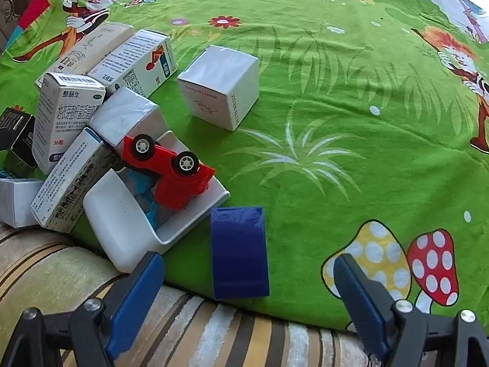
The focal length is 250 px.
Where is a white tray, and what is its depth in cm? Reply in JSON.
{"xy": [125, 226], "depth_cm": 12.7}
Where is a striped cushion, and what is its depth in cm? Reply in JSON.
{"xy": [185, 359], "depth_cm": 9.1}
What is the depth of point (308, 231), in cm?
14.9
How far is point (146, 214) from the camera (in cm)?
13.4
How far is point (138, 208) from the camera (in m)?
0.132
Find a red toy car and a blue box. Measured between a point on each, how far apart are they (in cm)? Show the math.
Red toy car: at (165, 169), depth ≈ 12.7 cm
Blue box: at (240, 252), depth ≈ 12.1 cm
Difference in the image plane ≈ 5.8 cm
Depth difference = 12.7 - 12.1 = 0.6 cm
Straight-line distance = √(difference in the image plane² + depth difference²) = √(5.8² + 0.6²) = 5.8 cm
